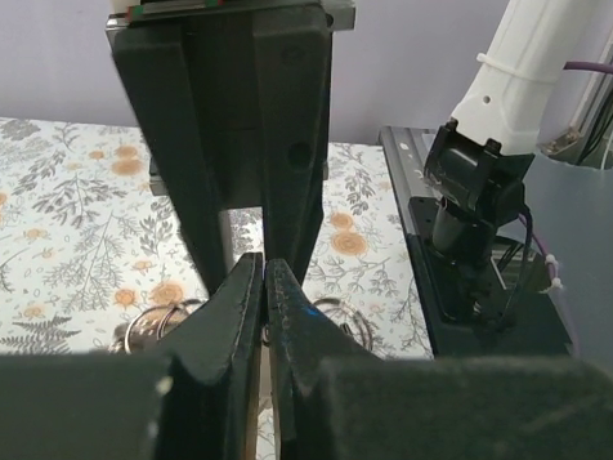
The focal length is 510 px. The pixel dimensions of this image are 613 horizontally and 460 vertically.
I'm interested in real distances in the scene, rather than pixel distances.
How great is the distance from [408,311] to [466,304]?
0.185 feet

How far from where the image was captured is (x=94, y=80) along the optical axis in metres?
0.718

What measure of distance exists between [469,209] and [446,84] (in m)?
0.348

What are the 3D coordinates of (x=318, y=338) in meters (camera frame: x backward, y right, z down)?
(-0.087, 0.002, 0.018)

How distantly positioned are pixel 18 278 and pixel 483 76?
465mm

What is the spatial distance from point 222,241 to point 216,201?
0.014 m

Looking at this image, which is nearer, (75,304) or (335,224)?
(75,304)

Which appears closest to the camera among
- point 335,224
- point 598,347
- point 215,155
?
point 215,155

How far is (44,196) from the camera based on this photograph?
57.5 centimetres

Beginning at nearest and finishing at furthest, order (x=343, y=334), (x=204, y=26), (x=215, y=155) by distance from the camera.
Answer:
(x=343, y=334) → (x=204, y=26) → (x=215, y=155)

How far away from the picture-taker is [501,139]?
438mm

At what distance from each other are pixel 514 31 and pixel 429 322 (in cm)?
26.2

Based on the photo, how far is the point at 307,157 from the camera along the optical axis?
6.43 inches

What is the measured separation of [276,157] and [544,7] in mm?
324

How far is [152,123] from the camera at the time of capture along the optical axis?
0.499 feet

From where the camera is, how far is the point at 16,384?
32 millimetres

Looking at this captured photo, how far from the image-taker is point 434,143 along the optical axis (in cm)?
48.3

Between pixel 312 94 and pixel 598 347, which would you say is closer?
pixel 312 94

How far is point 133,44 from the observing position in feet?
0.454

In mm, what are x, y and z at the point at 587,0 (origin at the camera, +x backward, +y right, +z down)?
(-375, 206, -168)

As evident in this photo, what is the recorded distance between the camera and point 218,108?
6.25 inches

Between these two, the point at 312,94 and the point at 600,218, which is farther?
the point at 600,218

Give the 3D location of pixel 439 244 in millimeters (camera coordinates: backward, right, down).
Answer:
(-541, 139, 14)
